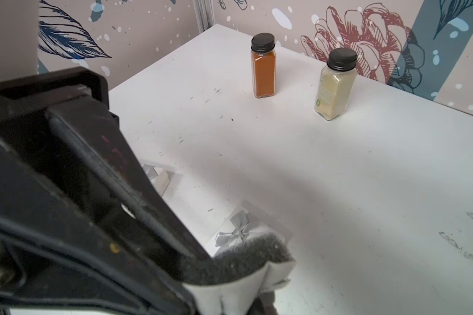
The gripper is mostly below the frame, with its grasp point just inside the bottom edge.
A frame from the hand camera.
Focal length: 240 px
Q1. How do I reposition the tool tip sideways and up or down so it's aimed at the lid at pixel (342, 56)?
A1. The offset is 177 mm right and 77 mm up.

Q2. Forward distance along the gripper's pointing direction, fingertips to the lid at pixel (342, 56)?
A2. Around 346 mm to go.

